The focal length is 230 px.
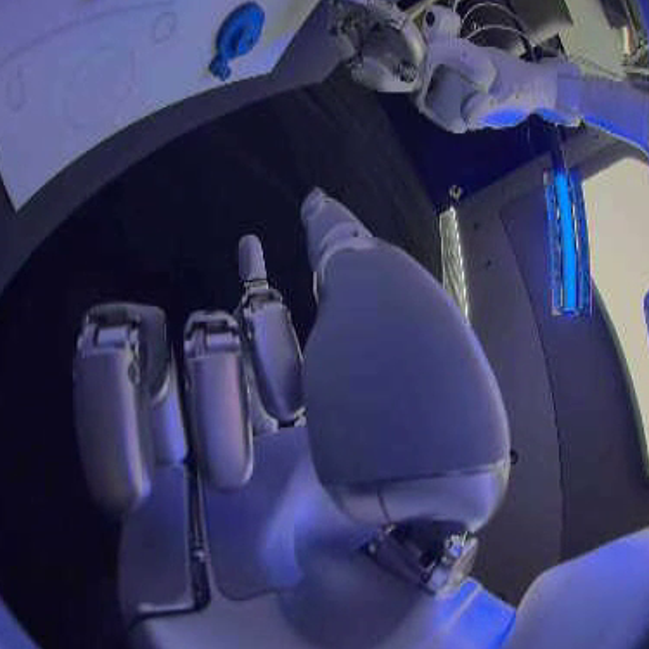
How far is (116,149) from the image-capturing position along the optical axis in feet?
0.532

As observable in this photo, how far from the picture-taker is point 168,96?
0.159 meters

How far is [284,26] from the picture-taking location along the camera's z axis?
0.207 m

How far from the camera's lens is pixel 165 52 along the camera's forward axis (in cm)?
11.1
